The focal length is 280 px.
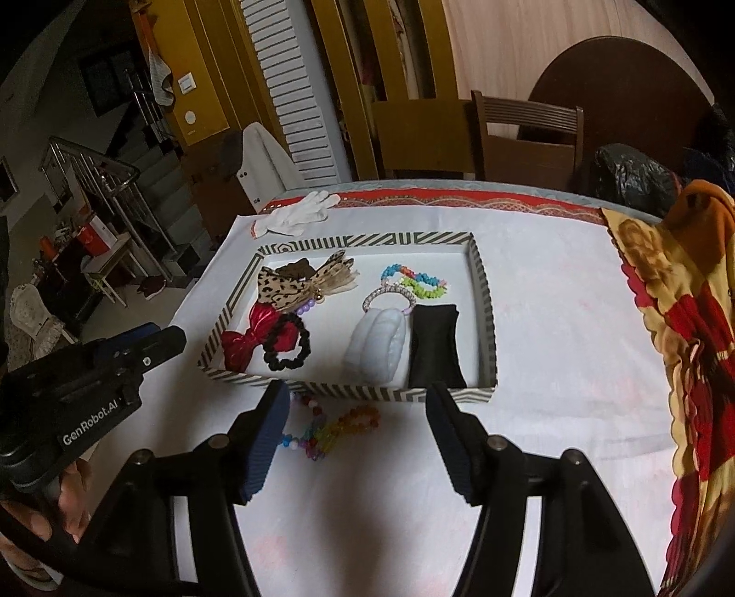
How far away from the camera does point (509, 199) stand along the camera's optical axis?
0.453m

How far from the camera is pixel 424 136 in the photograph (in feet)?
2.632

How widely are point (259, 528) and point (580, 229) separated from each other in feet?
2.073

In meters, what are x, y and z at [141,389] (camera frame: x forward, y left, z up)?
(0.341, 0.340, -0.119)

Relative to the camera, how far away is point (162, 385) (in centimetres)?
33.8

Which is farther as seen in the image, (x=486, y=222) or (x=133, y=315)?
(x=133, y=315)

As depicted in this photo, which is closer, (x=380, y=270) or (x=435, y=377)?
(x=435, y=377)

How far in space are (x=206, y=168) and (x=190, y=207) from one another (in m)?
1.630

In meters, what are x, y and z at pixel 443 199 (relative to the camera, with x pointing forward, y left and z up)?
(0.490, -0.171, 0.221)

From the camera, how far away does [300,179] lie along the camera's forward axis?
102.6 centimetres

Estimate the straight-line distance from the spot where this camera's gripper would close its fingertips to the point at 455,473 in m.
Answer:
0.063

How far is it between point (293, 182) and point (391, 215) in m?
0.690

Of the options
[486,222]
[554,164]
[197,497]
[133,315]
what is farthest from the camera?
[133,315]

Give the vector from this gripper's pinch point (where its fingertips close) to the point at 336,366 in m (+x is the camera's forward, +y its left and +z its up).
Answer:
(0.175, 0.021, -0.021)

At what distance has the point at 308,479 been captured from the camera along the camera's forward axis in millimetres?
230

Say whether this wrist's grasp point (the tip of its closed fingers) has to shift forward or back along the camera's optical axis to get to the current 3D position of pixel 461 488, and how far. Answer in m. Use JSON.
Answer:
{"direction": "back", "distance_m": 0.059}

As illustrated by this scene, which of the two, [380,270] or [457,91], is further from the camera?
[457,91]

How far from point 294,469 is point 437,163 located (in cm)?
98.7

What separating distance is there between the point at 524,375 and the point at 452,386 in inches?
3.48

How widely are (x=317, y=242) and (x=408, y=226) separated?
0.155 meters

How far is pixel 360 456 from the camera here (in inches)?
9.33

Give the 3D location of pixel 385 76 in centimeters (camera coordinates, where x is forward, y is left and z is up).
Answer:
(69.6, -10.4, 80.8)

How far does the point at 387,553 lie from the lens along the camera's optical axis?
17.3 cm

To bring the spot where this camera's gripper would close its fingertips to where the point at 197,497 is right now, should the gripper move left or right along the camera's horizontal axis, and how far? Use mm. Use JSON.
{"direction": "left", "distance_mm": 42}

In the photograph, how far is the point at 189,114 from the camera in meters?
0.827

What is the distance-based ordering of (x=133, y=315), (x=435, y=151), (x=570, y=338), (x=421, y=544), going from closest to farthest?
(x=421, y=544) → (x=570, y=338) → (x=435, y=151) → (x=133, y=315)

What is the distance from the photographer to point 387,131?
0.832 metres
